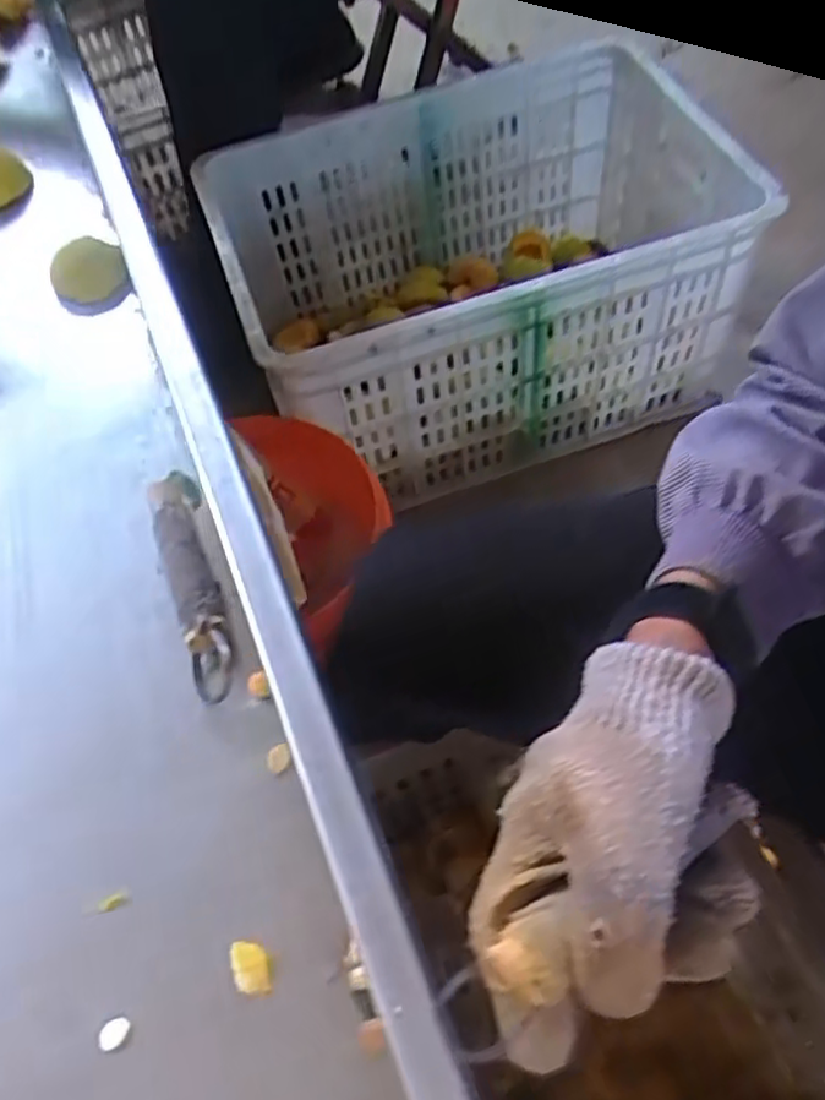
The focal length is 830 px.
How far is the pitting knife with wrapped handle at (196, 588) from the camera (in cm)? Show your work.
Opposite edges: (165, 476), (221, 702)
Physical size ≈ 13.3 cm
Size in pixels = √((221 − 165)² + (702 − 476)²) = 233 px
Depth = focal length × physical size ÷ size in pixels = 830 × 13.3 ÷ 233 = 47.4 cm
